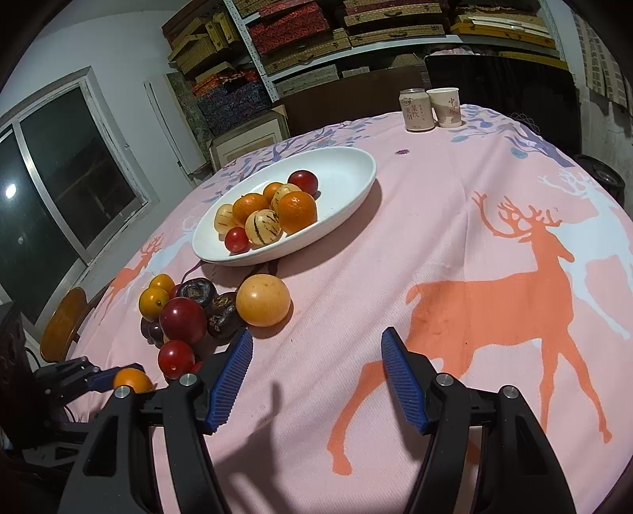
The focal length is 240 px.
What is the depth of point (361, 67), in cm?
101.7
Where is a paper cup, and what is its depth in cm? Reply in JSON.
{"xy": [445, 99], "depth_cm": 34.6}
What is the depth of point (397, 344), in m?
0.10
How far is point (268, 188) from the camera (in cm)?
30.3
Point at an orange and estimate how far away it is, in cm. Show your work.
Position in the image: (297, 207)
Edge pixels: (278, 218), (315, 202)
Apparent size = sqrt((315 - 278)^2 + (218 - 202)^2) = 40 px
True size: about 3.8 cm
Distance = focal length * true size / apparent size = 240 * 3.8 / 40 = 22.8 cm
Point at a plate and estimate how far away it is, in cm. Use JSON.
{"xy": [343, 170], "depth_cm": 32.6}
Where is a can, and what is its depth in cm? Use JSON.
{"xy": [414, 101], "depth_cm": 36.7}
